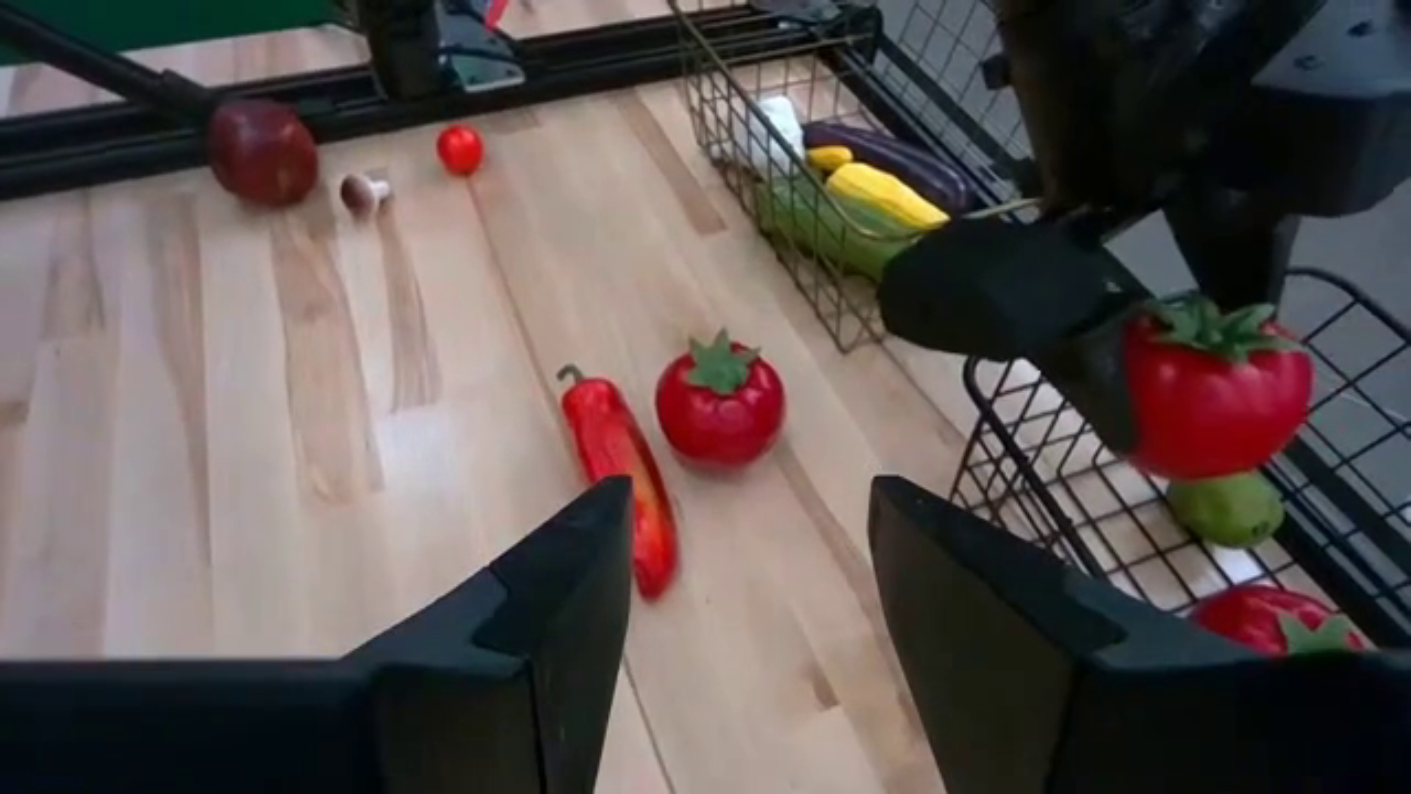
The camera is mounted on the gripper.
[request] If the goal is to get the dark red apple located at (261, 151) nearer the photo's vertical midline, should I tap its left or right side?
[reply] left
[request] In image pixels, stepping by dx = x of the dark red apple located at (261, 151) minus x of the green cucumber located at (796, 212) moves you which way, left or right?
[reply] left
